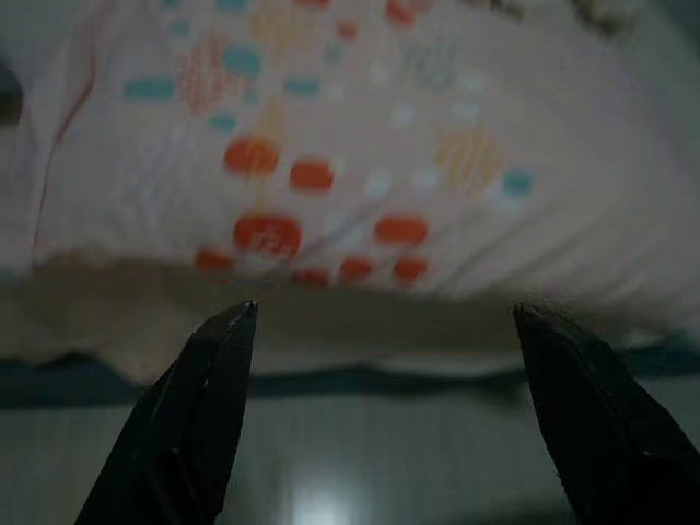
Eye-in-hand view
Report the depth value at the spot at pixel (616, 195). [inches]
I'd say 14.6in.
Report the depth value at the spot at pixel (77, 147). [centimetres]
Close to 34.0cm.
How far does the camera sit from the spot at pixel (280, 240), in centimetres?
It's 32.7cm away.
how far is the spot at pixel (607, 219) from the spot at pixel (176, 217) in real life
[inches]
Straight line: 13.3in.
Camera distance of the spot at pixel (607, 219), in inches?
Looks like 14.0in.
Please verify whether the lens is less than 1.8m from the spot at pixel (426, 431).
Yep.
